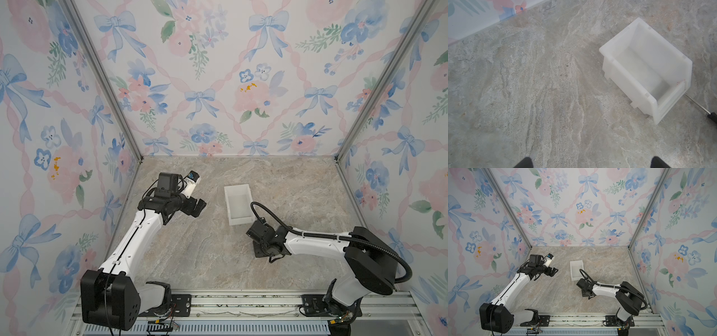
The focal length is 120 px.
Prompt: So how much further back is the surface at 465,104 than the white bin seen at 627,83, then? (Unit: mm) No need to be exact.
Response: The gap is 69 millimeters.

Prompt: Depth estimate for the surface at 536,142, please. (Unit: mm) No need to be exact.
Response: It's 263 millimeters away.

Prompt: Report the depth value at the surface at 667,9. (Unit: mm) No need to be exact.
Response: Roughly 350 millimeters.

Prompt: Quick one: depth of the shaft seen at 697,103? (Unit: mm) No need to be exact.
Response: Somewhere near 258 millimeters.

